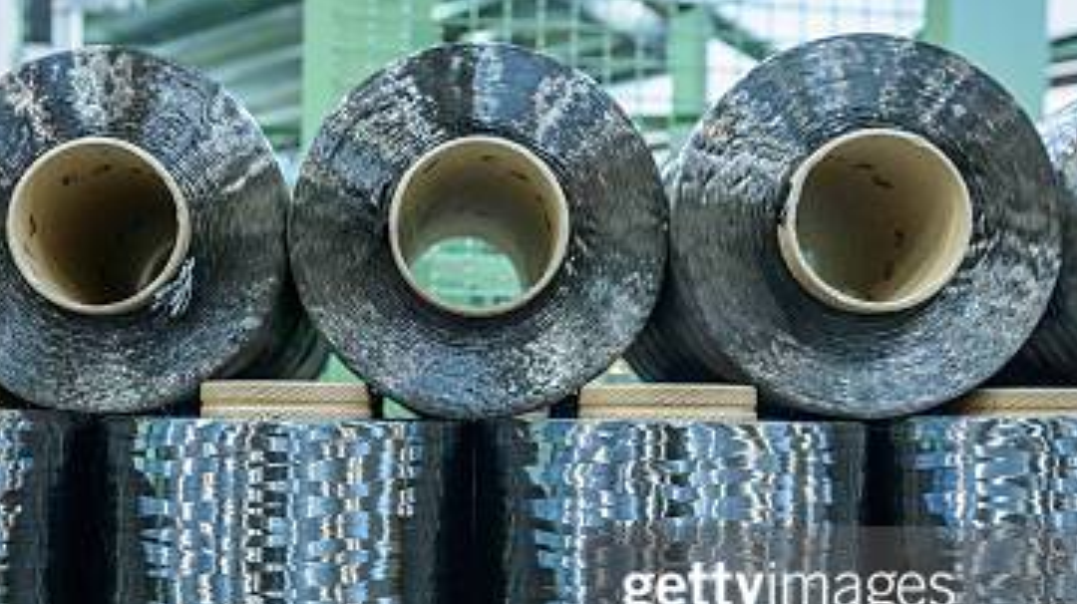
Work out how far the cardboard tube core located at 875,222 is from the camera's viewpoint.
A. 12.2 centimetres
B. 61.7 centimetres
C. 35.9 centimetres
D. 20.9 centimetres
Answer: B
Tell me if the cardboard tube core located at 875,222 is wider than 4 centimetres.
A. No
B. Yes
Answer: B
